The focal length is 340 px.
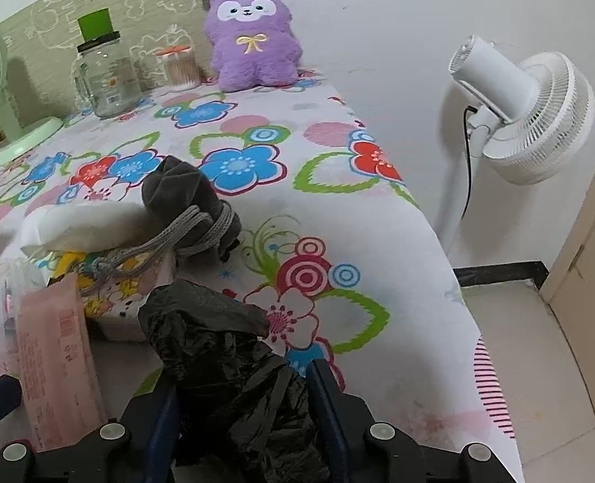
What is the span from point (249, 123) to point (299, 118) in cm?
5.4

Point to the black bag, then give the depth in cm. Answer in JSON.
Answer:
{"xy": [250, 399], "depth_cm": 9.5}

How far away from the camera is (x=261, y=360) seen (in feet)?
0.34

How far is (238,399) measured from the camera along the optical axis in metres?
0.09

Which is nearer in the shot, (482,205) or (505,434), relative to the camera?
(505,434)

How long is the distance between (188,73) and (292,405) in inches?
21.97

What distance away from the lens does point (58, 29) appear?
438 millimetres

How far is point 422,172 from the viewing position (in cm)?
76.5

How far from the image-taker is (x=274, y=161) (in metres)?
0.28

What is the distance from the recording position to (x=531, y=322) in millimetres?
966

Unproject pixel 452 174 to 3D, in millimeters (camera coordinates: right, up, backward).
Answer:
(393, 176, -773)

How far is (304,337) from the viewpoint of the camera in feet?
0.48

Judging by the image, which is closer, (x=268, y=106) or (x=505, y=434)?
(x=505, y=434)

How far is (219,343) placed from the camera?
97 mm

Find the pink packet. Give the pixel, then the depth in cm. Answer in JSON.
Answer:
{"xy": [59, 362], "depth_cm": 11.1}

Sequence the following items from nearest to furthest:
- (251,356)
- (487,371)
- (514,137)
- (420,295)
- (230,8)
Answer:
1. (251,356)
2. (487,371)
3. (420,295)
4. (230,8)
5. (514,137)

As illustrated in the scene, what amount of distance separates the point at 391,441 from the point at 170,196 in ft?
0.43

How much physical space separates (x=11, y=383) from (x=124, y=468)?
0.11m

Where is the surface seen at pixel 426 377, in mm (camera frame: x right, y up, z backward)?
(58, -56, -129)
